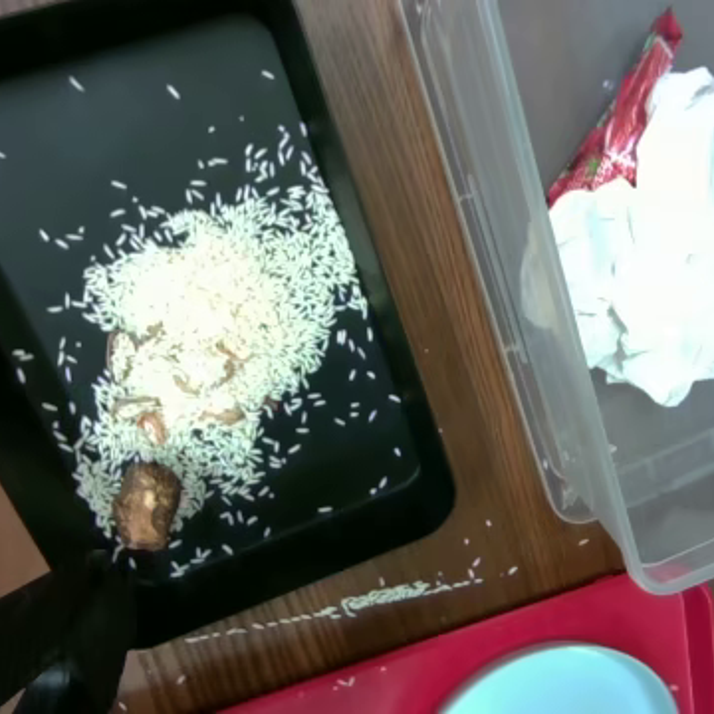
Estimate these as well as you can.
Tell me if the red wrapper is further right than the fingers. Reply YES or NO. YES.
Compute the distance along the gripper's forward axis from the finger tips to the red wrapper. Use inches. 10.0
how do i move the hand so it points straight at the red tray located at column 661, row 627, left/right and up/down
Use inches. Count right and up as positive. [5.9, -10.9]
What's the distance from my viewpoint to the red tray, in inches? 16.8
How much higher or lower than the tool line is the red wrapper, as seen by the wrist camera, in inches? Count up as positive. 0.8
